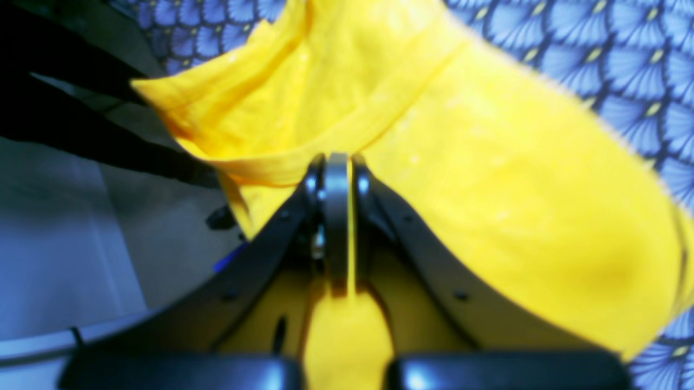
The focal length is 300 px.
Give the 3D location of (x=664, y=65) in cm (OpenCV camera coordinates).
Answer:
(14.7, -6.0, 13.5)

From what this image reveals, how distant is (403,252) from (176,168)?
3.701ft

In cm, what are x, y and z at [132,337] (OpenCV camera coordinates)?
(-3.4, 2.2, 4.6)

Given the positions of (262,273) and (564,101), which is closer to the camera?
(262,273)

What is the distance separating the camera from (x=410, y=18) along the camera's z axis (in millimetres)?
164

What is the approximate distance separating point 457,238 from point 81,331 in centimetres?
22.2

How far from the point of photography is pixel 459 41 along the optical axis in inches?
6.29

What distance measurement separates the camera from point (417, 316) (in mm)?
68

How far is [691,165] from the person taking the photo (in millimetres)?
128

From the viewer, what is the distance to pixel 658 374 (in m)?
0.12

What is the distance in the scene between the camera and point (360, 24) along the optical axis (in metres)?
0.17

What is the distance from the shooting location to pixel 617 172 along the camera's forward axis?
13.3 cm

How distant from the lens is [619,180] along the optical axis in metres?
0.13

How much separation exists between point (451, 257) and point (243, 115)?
0.17 m

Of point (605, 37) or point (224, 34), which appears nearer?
point (605, 37)

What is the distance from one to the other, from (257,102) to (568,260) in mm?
195

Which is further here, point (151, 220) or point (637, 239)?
point (151, 220)
